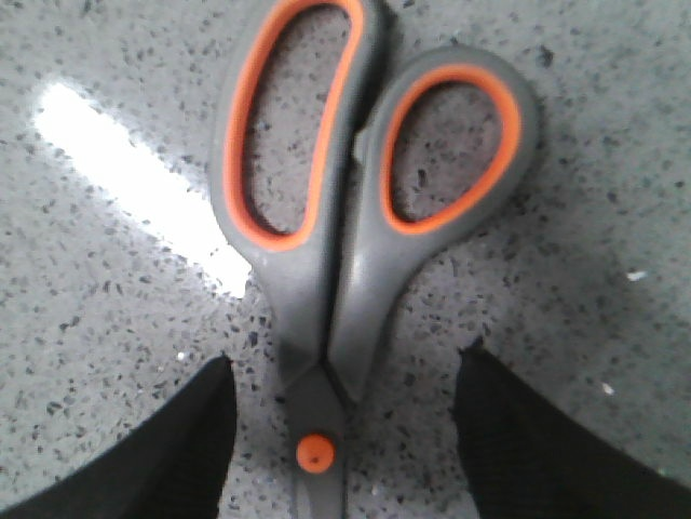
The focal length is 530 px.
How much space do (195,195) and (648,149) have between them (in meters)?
0.118

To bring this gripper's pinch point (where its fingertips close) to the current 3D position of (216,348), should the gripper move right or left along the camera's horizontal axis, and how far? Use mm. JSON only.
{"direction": "left", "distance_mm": 37}

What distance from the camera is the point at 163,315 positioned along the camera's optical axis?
142 mm

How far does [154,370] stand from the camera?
14.3 centimetres

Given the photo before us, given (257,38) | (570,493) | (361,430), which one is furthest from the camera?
(361,430)

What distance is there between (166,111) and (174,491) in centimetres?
9.5

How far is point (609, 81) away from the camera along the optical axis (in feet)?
0.448

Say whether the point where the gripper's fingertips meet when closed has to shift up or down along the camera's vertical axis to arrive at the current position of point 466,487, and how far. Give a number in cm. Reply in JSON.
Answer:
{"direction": "down", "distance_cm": 3.4}

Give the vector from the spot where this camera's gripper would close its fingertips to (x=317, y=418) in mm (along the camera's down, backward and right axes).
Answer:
(13, -21, -9)

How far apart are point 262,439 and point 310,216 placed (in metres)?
0.063

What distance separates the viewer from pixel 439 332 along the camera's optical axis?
0.142 m

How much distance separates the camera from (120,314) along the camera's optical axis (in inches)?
5.58

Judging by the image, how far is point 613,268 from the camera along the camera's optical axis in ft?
0.461

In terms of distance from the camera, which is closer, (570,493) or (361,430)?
(570,493)

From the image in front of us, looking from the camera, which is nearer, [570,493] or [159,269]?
[570,493]

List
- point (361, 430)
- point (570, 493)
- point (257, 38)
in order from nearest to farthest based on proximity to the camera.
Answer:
1. point (570, 493)
2. point (257, 38)
3. point (361, 430)

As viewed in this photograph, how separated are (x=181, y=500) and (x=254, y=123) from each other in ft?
0.294

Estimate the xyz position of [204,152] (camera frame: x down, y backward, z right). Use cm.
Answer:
(-2.5, -13.8, -3.8)

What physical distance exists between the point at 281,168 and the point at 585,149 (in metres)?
0.079

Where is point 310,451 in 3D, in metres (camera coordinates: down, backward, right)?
(0.052, -0.137, -0.010)

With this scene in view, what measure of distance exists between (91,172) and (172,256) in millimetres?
30

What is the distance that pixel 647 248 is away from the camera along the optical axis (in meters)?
0.140

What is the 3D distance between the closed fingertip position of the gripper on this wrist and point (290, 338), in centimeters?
2.5

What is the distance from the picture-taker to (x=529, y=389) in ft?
0.308

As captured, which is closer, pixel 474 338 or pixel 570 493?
pixel 570 493

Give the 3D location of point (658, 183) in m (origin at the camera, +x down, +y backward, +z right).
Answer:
(-0.017, -0.139, 0.080)

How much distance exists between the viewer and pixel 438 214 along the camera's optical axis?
0.431 feet
